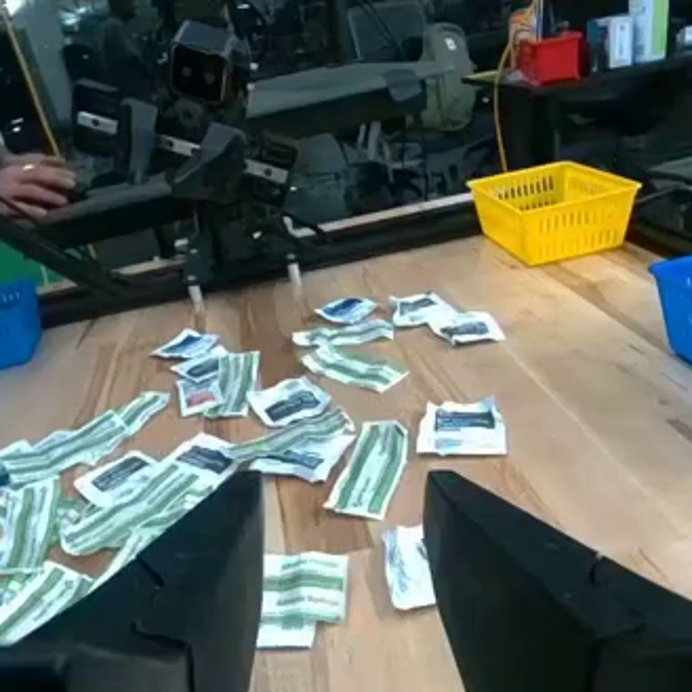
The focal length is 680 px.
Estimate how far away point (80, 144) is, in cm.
54.7
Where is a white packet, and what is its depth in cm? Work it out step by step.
Position in the image: (459, 428)
Edge pixels: (421, 425), (503, 425)
Size in the image = 503 - 421 = 82 px
Physical size ≈ 4.8 cm
Distance from the camera = focal length · physical size / size in the image = 680 · 4.8 / 82 = 39.8 cm
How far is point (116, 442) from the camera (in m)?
0.474
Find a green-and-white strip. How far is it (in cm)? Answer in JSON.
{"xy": [367, 484], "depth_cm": 37.7}
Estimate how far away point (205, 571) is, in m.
0.071
